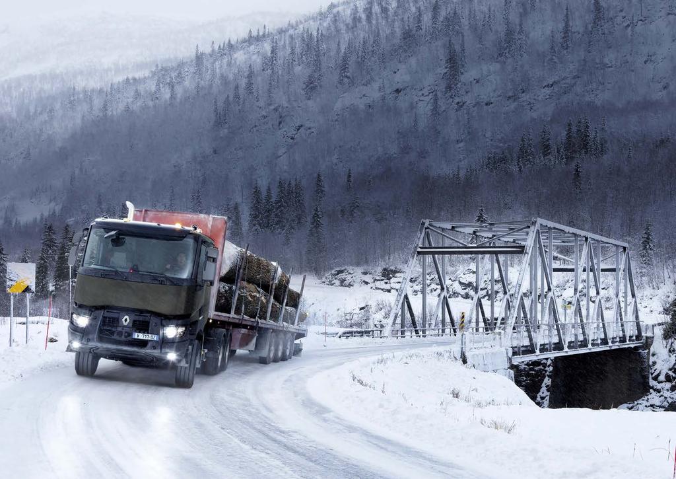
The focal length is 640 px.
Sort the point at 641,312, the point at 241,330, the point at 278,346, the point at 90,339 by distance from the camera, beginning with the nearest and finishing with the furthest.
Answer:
the point at 90,339 → the point at 241,330 → the point at 278,346 → the point at 641,312

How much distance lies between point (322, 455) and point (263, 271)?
11647 millimetres

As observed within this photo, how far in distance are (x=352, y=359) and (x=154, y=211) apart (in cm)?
956

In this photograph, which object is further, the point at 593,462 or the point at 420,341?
the point at 420,341

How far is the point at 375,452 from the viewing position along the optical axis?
7980 millimetres

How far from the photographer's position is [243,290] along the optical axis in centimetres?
1678

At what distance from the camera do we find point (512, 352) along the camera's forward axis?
27.2m

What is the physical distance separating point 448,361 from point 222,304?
29.2ft

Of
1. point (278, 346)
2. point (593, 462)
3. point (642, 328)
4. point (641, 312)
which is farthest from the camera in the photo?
point (641, 312)

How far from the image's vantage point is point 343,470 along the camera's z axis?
7066 millimetres

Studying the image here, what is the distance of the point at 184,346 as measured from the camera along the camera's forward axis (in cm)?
1227

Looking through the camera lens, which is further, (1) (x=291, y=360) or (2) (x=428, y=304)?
(2) (x=428, y=304)

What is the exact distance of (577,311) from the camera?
1346 inches

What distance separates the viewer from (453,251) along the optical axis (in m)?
32.1

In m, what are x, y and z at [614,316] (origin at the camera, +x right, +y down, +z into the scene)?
(16.96, 4.70, 39.22)

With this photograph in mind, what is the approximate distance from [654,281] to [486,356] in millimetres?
51328

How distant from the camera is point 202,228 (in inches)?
587

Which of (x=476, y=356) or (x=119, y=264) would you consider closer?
(x=119, y=264)

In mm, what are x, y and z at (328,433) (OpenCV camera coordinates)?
(-136, 2739, 9047)

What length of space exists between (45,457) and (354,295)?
70751mm

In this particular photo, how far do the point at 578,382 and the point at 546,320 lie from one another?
12.7ft

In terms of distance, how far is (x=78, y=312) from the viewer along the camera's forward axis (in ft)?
39.9

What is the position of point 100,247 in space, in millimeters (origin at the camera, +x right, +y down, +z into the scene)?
(-4607, 153, 12367)
